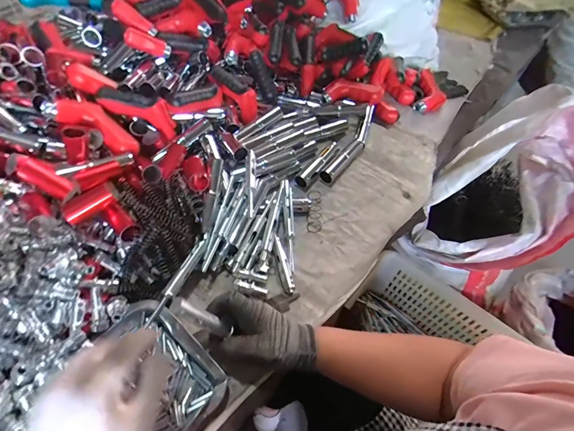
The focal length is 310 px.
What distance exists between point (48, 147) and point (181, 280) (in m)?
0.296

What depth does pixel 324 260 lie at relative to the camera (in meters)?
0.500

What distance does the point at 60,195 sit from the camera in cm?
41.7

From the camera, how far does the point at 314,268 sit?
49.2 centimetres

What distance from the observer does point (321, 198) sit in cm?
58.6

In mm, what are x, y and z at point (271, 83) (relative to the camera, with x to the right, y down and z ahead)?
(-37, -303, 720)

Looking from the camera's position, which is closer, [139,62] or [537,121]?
[537,121]

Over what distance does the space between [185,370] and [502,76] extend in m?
1.136

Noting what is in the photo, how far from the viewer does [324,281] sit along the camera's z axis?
483mm

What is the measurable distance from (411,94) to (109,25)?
0.692m

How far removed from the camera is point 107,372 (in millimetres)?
238

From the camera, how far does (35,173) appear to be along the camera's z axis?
410 mm

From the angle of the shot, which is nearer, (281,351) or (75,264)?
(281,351)

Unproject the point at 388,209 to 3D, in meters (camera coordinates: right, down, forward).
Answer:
(0.182, -0.011, 0.559)

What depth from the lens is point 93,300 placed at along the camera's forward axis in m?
0.390

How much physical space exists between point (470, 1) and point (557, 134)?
2.608 ft

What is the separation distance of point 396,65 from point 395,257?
0.502 meters

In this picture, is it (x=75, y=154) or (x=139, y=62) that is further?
(x=139, y=62)

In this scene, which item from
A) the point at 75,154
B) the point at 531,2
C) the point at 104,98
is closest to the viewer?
the point at 75,154

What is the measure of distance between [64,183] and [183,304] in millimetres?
250

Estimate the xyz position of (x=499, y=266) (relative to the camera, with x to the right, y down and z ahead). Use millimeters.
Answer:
(451, 108, 665)

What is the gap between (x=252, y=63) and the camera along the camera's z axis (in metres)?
0.698

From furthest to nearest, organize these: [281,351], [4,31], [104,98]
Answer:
[4,31], [104,98], [281,351]
